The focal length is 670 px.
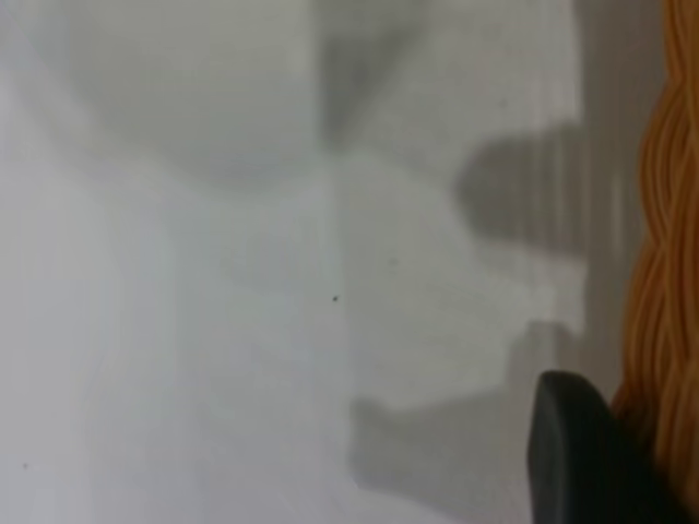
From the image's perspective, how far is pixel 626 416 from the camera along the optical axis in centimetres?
11.7

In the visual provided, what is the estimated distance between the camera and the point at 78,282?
22.6 centimetres

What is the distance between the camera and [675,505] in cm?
10.1

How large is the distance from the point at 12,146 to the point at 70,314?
0.197 ft

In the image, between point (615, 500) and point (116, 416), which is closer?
point (615, 500)

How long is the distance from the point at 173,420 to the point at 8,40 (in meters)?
0.138

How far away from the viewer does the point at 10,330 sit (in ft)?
0.775

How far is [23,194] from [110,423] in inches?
3.26

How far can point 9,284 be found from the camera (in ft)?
0.769

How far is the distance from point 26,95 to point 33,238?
4.8 cm

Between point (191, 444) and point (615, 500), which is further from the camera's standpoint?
point (191, 444)

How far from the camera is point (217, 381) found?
214 millimetres

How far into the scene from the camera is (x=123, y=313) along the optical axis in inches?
8.75

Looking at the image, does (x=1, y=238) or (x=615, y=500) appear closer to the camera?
(x=615, y=500)

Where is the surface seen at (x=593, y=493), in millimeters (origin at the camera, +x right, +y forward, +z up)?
(31, 88, -29)

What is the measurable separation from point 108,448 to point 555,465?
17.4 cm

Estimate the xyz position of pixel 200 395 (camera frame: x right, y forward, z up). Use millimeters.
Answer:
(-51, 217, -41)

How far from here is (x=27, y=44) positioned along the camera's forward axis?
0.728 feet

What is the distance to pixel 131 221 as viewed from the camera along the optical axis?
0.218 m

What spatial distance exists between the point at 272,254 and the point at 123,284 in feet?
0.179

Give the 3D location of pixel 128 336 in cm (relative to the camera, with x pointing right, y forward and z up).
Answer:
(-7.6, 22.3, -2.2)
